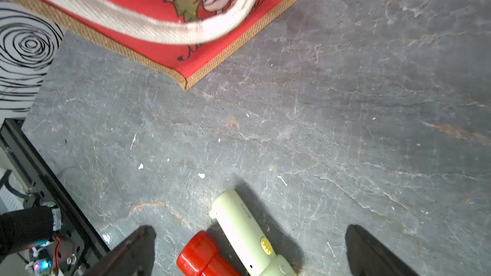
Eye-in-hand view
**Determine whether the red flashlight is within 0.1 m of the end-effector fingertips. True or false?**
False.

